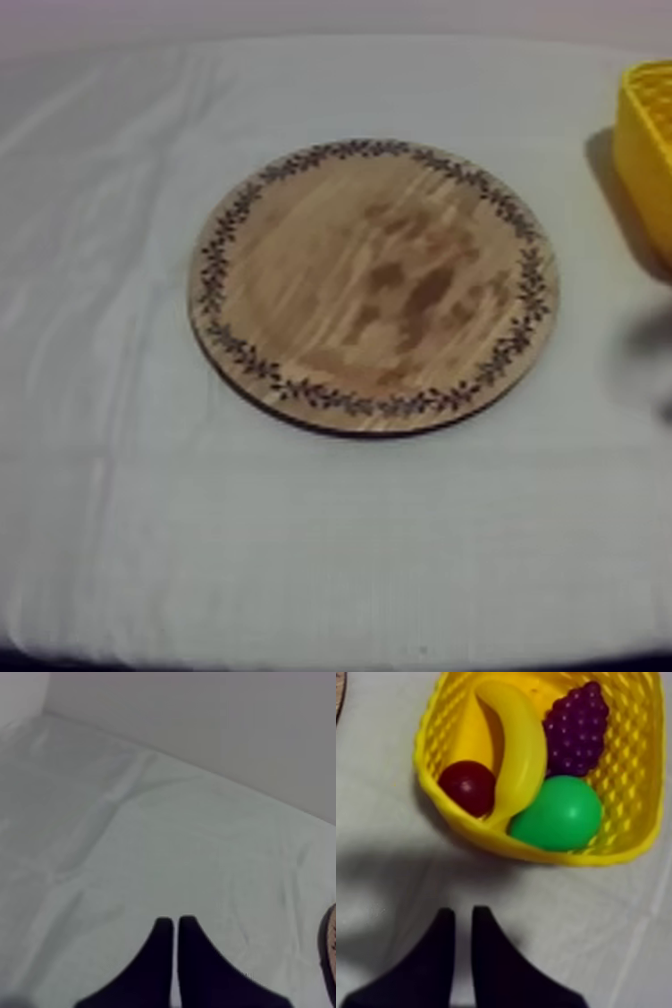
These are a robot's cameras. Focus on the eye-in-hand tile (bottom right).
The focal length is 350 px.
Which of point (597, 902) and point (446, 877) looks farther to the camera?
point (597, 902)

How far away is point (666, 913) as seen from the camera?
34.4cm

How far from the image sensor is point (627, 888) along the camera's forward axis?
13.13 inches

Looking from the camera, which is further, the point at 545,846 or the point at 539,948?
the point at 539,948

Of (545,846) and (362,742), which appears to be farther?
(362,742)

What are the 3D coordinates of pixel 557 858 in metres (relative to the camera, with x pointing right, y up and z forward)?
(0.032, -0.011, 0.205)

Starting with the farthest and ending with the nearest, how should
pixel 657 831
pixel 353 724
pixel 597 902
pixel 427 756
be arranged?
1. pixel 597 902
2. pixel 353 724
3. pixel 657 831
4. pixel 427 756

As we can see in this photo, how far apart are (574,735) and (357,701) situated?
0.659ft

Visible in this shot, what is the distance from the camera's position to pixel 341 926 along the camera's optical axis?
25.3cm

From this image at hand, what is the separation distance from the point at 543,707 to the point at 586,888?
0.18m

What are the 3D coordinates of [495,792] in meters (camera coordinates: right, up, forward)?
(-0.006, 0.035, 0.251)

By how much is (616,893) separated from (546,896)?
0.08m

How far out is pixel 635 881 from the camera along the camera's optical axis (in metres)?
0.34

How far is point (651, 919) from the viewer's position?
337mm

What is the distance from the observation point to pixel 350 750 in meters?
0.28

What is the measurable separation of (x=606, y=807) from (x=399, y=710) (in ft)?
0.68

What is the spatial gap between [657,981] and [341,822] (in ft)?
1.16

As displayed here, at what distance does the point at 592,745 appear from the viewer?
0.29 metres

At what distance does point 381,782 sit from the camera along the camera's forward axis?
0.925ft

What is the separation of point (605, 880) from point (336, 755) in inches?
10.85

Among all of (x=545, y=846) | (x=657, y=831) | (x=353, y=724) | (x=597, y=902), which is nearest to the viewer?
(x=657, y=831)

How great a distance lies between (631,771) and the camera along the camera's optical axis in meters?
0.28

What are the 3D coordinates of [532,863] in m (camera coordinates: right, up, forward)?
(0.025, -0.021, 0.308)
